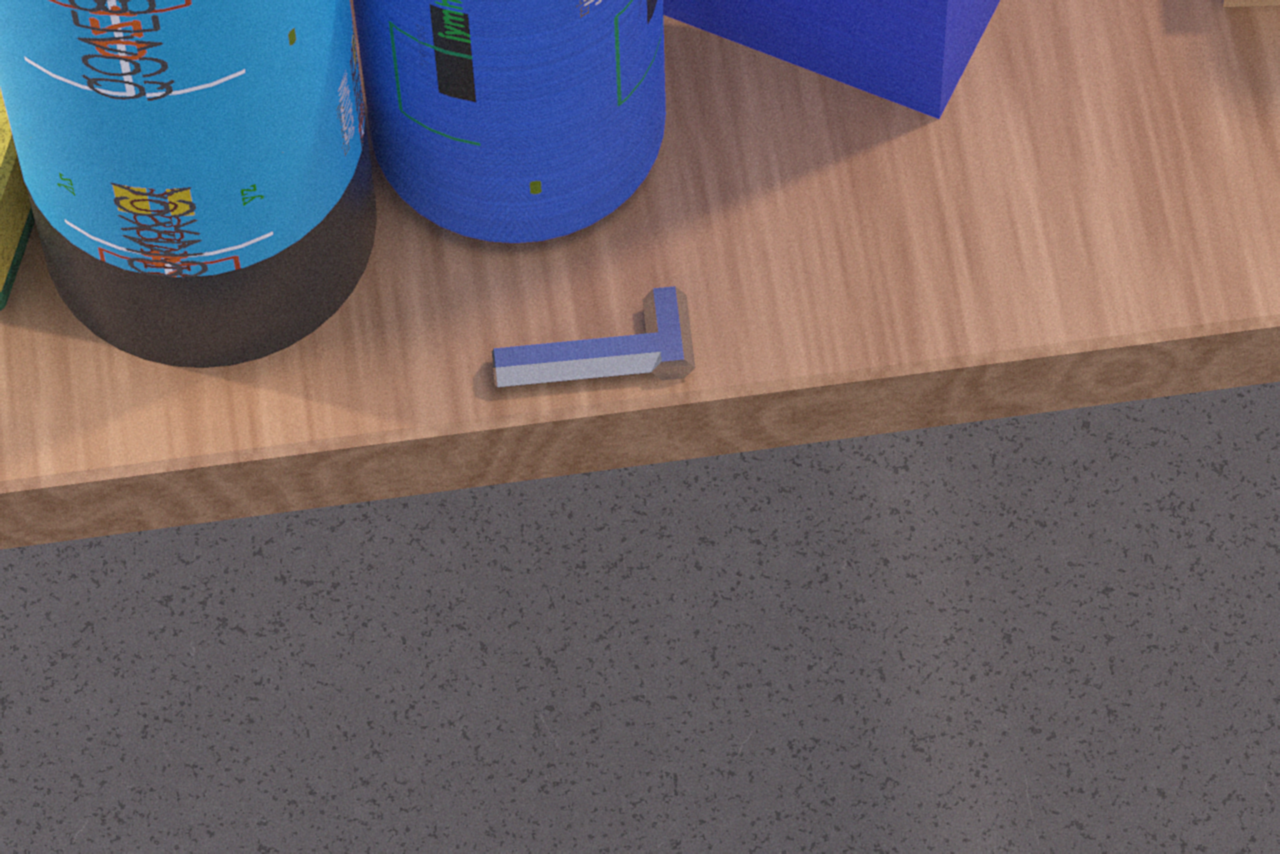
The camera sees the hex key at (609, 353) at a depth of 40 inches.
Comparing how far point (1256, 405) and point (806, 180) are from the camera, the nearer is point (806, 180).
Weighing point (209, 355) against point (371, 670) for camera distance, the nearer is point (209, 355).
